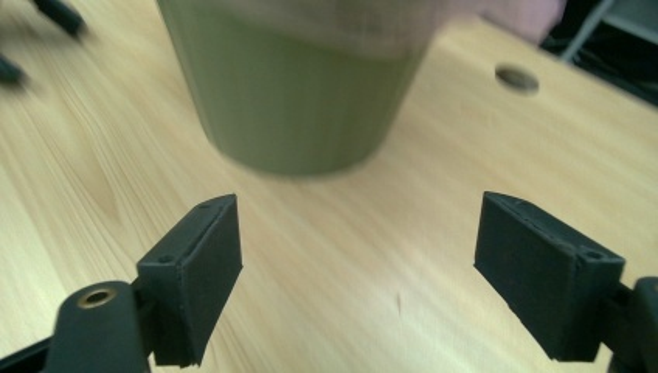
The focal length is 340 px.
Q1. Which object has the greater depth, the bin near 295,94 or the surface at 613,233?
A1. surface at 613,233

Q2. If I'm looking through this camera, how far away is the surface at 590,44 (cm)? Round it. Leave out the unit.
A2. 169

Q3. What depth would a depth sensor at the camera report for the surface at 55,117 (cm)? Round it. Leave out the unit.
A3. 26

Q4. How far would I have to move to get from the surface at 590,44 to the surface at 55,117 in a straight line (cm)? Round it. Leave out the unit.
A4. 221

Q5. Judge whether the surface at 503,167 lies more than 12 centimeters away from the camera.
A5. yes

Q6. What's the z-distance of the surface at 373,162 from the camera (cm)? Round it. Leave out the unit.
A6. 27

